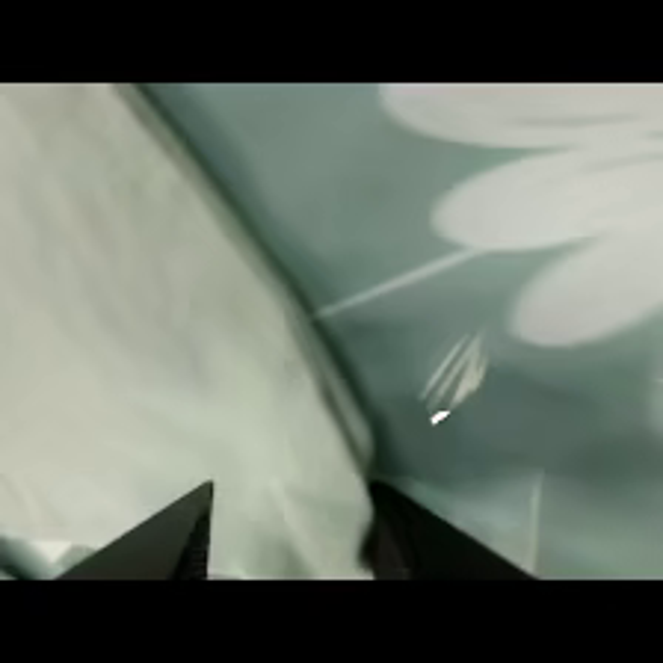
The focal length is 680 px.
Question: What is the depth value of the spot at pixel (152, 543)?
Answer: It's roughly 14.7 centimeters from the lens.

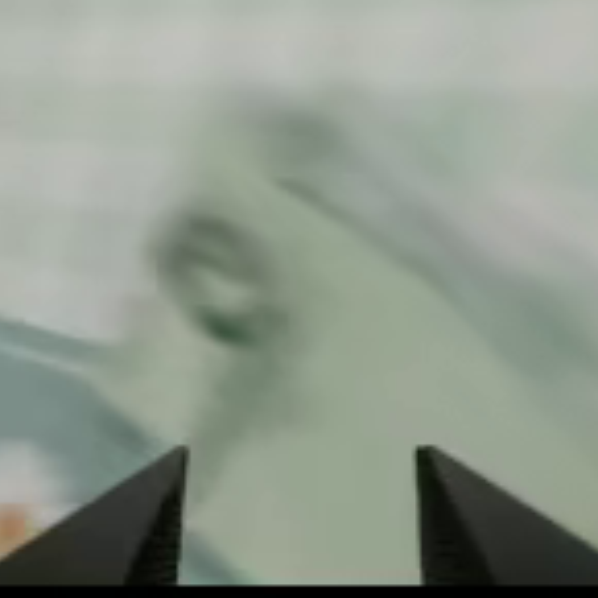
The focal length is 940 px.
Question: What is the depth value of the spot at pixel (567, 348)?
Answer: It's roughly 39.1 centimeters from the lens.

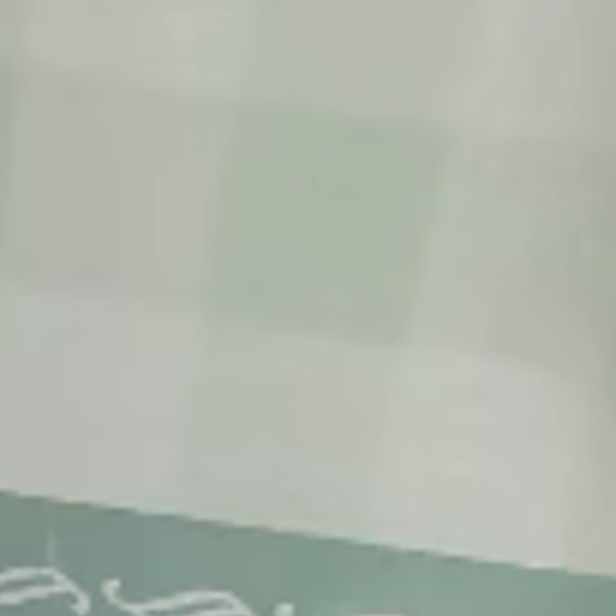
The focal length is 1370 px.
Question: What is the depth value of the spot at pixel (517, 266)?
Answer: It's roughly 29.5 centimeters from the lens.

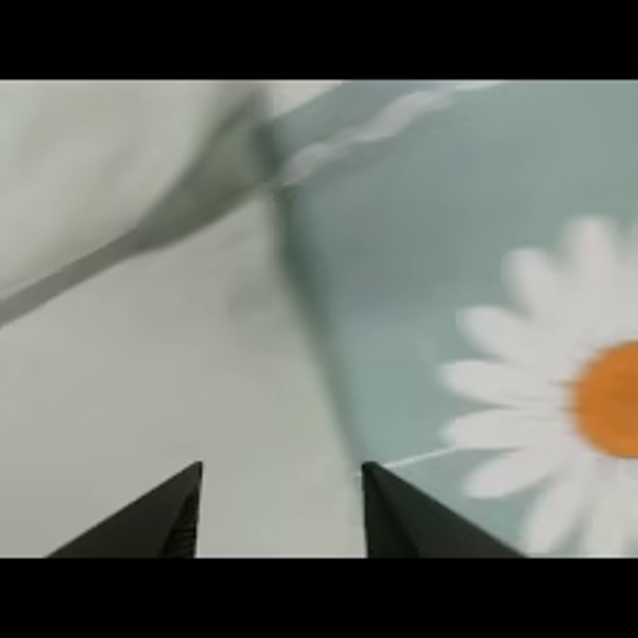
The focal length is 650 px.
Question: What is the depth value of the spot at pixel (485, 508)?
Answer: It's roughly 25.2 centimeters from the lens.

